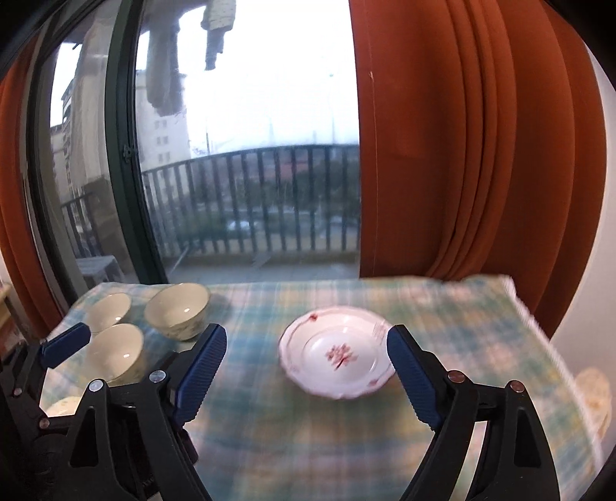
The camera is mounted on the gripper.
Question: distance camera the checked tablecloth at (246, 420)
(in millimetres)
Answer: about 244 millimeters

Question: what's the real distance the red-patterned plate at (337, 353) to the checked tablecloth at (246, 420)
(in millimetres)
Answer: about 165 millimeters

Question: For this photo, is the red-patterned plate at (337, 353) or the surface at (224, 451) closer to the camera?
Answer: the surface at (224, 451)

Question: What's the straight distance from the surface at (316, 159) over to the surface at (218, 352), in millimetres?
Answer: about 532 millimeters

Question: Could you estimate how far the surface at (392, 315) is from the camera, in millimetres?
Answer: about 405 millimeters

Question: Between the surface at (285, 100) and the surface at (224, 451), what's the distance, in millimetres?
Answer: about 659 millimeters

Question: Please report the distance between the lens and the surface at (293, 179). (in millimetres)
Answer: about 565 millimeters

Question: Say whether the surface at (316, 159) sits closer to the lens than the surface at (218, 352) does. True or false?
Answer: false

